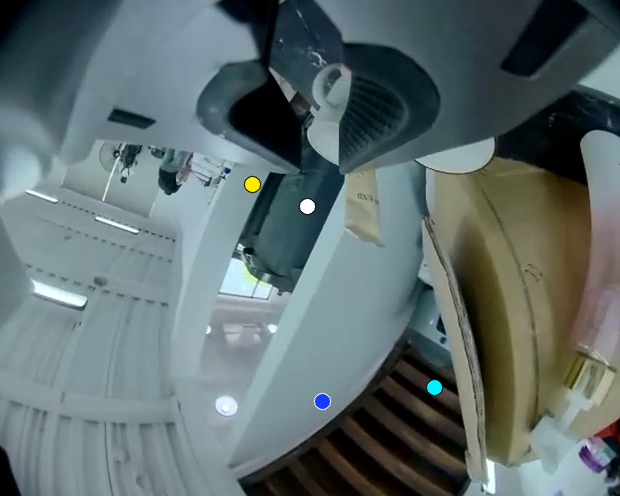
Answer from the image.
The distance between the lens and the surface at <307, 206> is seventy-nine centimetres.
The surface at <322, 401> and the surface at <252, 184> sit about one hundred sixty-three centimetres from each other.
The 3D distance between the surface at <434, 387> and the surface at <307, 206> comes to one hundred ninety-one centimetres.
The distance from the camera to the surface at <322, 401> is ninety-nine centimetres.
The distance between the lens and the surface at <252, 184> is one hundred thirteen centimetres.
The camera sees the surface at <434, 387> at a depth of one hundred seven centimetres.
